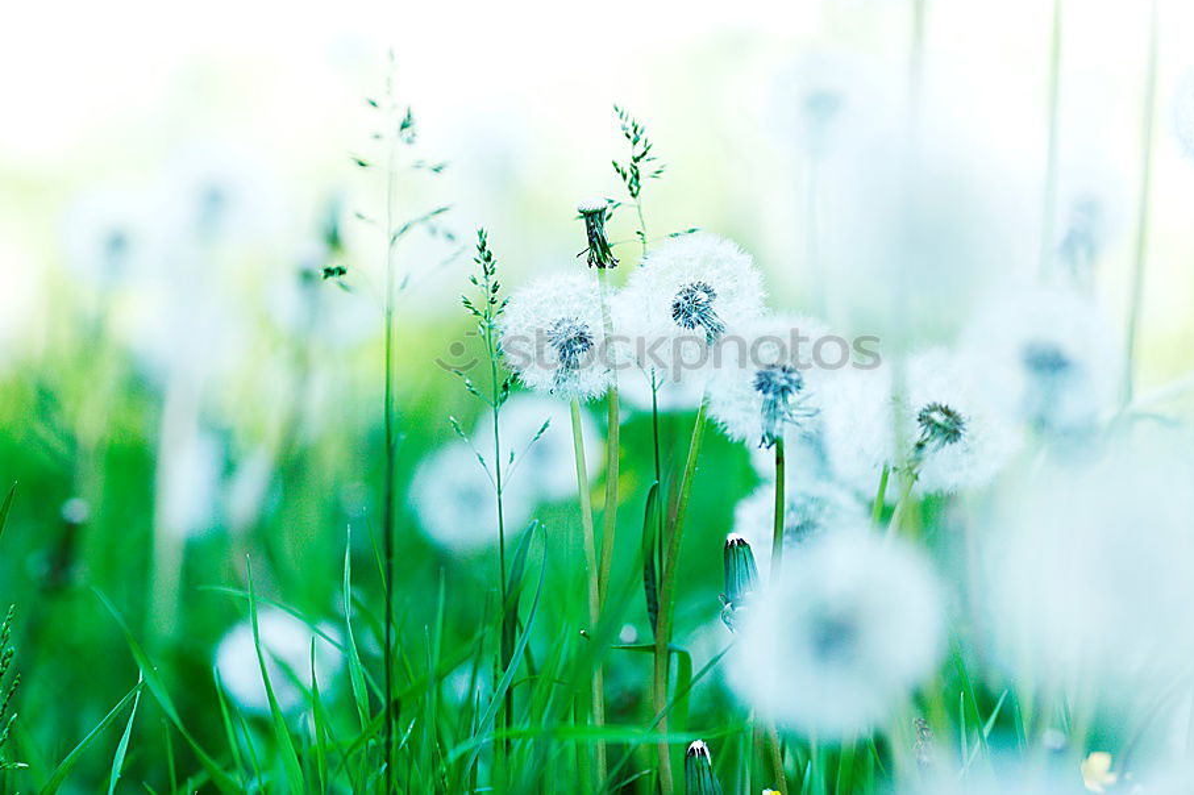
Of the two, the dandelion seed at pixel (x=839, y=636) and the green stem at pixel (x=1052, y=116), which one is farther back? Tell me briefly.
the green stem

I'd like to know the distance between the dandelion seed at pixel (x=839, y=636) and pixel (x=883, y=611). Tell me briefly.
Looks like 10 mm.

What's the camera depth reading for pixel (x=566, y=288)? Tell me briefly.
The depth is 396 mm.

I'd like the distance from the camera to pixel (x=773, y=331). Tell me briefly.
Maybe 388 mm.

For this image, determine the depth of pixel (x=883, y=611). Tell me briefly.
About 361 mm.

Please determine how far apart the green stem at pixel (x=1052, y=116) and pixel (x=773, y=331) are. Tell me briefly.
About 124 mm.

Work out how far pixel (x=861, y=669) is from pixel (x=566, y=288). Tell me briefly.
Straight line: 100 mm.

